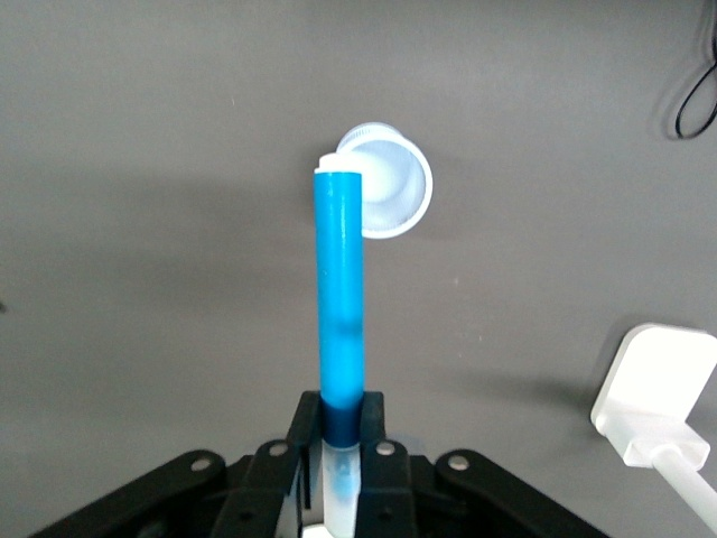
closer: the pale blue cup at (387, 196) or the blue marker at (340, 303) - The blue marker
closer: the surface at (314, 101) or the surface at (599, 354) - The surface at (314, 101)
closer: the surface at (411, 200) or the surface at (409, 471) - The surface at (409, 471)
closer: the surface at (163, 305) or the surface at (446, 80) - The surface at (446, 80)
the surface at (37, 99) depth estimate - 436 millimeters
the blue marker at (340, 303) to the pale blue cup at (387, 196) dist - 340 millimeters
